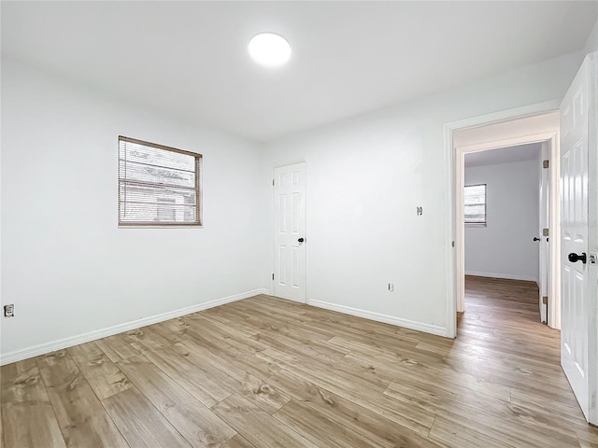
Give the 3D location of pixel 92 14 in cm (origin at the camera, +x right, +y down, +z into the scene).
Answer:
(-141, -144, 180)

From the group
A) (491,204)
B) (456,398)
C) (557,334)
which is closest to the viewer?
(456,398)

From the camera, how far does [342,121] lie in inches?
142

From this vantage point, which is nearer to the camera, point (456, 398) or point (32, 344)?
point (456, 398)

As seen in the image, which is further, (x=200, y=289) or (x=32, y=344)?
(x=200, y=289)

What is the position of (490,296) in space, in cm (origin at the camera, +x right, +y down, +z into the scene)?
(326, 123, 447)

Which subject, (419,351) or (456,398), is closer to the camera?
(456,398)

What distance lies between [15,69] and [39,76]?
6.2 inches

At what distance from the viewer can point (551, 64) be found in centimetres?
228

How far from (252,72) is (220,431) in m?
2.79

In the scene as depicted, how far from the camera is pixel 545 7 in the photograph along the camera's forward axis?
1.73m

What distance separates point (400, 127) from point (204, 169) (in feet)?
8.79

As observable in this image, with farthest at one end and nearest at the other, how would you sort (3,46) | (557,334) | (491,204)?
(491,204) > (557,334) > (3,46)

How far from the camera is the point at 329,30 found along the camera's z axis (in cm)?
194

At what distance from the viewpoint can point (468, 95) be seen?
268cm

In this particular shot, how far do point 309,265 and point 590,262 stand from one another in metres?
2.94

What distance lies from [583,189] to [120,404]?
3306mm

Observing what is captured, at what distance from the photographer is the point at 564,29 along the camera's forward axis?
1.92m

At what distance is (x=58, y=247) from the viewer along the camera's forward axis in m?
2.55

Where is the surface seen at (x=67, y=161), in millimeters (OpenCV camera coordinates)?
(-2304, -619, 2611)

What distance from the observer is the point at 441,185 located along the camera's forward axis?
9.32 feet

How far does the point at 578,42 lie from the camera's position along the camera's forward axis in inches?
81.1

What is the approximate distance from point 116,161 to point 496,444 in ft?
12.9
